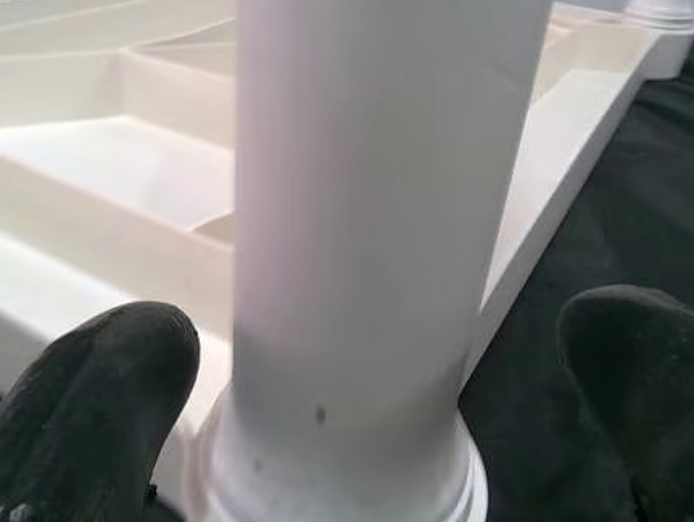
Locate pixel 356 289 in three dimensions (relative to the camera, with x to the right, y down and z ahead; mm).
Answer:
(1, 3, 76)

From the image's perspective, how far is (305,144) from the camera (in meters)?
0.070

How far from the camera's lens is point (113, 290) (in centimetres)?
14.8

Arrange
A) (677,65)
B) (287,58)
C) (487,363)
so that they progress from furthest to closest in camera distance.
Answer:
(677,65), (487,363), (287,58)

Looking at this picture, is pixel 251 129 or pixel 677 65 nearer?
pixel 251 129

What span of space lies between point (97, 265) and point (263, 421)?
0.086 meters

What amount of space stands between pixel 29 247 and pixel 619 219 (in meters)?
0.222

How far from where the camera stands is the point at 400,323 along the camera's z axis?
79mm

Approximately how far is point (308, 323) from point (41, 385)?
3.0cm

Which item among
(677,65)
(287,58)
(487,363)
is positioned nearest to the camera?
(287,58)

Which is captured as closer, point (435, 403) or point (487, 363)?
point (435, 403)

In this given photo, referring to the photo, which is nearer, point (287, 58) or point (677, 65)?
point (287, 58)

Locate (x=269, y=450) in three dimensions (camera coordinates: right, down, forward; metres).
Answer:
(-0.010, 0.025, 0.086)

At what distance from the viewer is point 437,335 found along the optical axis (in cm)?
8.2

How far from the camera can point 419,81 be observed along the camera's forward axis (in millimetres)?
68

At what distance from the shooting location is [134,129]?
28.9 cm

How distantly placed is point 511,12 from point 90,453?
0.202ft

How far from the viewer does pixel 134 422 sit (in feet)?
0.238

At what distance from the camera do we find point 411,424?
0.085 meters

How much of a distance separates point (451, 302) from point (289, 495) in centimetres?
3.3

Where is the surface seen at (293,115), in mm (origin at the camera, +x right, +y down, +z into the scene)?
(-6, -15, 69)

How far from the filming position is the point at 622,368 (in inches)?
3.37
